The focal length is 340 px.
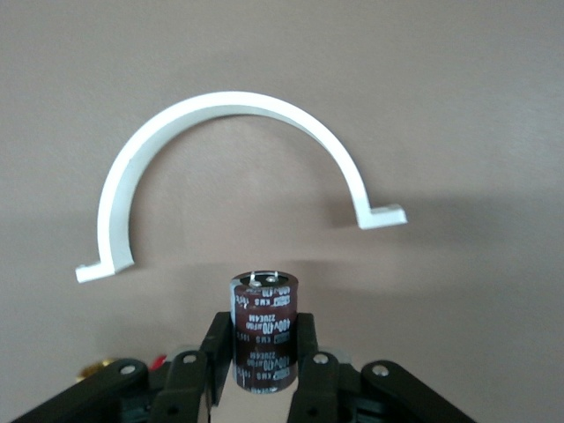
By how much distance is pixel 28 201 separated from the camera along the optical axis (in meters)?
0.230

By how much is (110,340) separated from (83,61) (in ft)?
0.613

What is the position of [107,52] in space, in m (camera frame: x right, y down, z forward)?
(-0.114, -0.104, 0.216)

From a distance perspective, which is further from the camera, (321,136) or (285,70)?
(285,70)

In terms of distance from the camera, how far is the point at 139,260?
22.7cm

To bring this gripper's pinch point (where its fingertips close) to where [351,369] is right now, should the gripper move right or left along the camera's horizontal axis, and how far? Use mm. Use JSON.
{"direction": "right", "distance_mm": 34}

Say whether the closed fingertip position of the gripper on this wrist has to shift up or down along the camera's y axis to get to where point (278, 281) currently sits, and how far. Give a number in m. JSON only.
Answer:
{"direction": "up", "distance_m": 0.033}

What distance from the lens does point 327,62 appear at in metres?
0.206

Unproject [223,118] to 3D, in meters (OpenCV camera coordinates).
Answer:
(-0.039, -0.061, 0.214)

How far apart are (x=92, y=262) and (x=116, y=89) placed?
0.116 meters

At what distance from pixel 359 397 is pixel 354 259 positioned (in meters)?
0.116

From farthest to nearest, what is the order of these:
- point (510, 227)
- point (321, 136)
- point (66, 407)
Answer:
point (510, 227)
point (321, 136)
point (66, 407)

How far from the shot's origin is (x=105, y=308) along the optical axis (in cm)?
23.3

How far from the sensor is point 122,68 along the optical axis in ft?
0.710

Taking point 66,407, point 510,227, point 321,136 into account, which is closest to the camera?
point 66,407

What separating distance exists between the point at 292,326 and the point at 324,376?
3.9 cm

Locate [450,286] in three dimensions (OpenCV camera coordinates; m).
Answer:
(0.104, 0.045, 0.213)

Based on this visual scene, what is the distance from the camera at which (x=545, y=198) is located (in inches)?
8.01

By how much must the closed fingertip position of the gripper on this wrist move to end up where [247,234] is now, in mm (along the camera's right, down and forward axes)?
(-14, -50, 56)

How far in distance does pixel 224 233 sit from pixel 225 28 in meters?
0.127

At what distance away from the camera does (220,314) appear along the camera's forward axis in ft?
0.523

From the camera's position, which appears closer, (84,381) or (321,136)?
(84,381)

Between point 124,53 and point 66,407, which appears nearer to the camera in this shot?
point 66,407

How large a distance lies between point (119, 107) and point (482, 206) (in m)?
0.236

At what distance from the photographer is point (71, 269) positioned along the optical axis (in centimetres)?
23.2

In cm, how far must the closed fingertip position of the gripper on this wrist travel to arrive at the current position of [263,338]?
2.9

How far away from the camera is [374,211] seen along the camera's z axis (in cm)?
19.9
